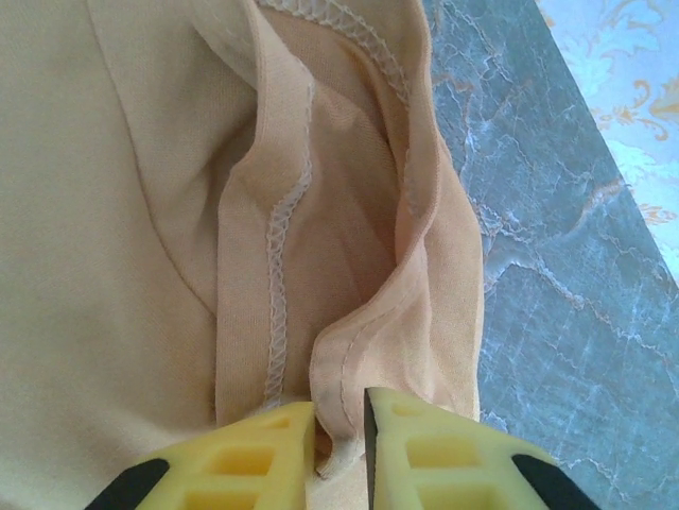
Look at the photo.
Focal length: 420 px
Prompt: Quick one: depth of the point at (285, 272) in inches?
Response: That's 4.1 in.

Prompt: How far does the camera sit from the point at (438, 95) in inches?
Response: The camera is 4.9 in from the point at (438, 95).

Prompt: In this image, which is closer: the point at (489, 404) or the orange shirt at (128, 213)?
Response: The orange shirt at (128, 213) is nearer the lens.

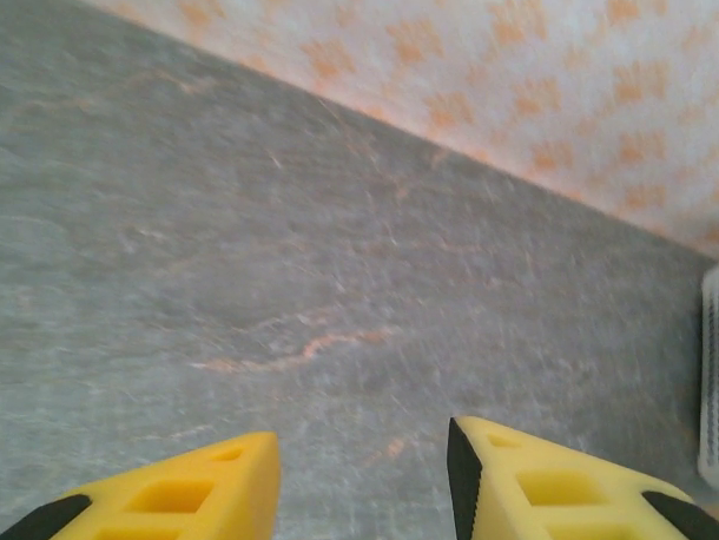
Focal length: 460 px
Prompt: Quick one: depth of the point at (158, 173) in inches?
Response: That's 16.5 in.

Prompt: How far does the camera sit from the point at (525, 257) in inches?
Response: The camera is 21.0 in from the point at (525, 257).

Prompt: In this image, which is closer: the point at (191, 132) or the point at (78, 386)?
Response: The point at (78, 386) is nearer the lens.

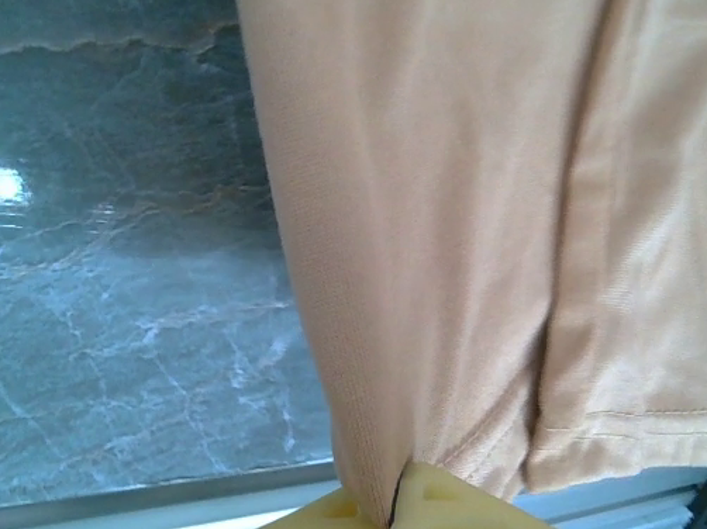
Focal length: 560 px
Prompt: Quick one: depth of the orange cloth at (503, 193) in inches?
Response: That's 6.0 in.

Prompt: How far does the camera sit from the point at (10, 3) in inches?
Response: The camera is 3.7 in from the point at (10, 3).

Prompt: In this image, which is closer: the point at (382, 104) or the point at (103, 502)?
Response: The point at (382, 104) is nearer the lens.

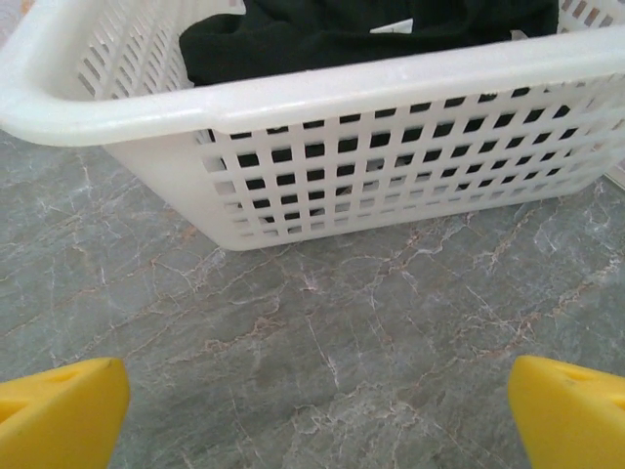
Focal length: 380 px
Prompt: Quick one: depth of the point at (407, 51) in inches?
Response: That's 7.7 in.

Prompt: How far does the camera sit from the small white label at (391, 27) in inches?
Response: The camera is 7.7 in from the small white label at (391, 27).

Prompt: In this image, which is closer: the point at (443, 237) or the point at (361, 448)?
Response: The point at (361, 448) is nearer the lens.

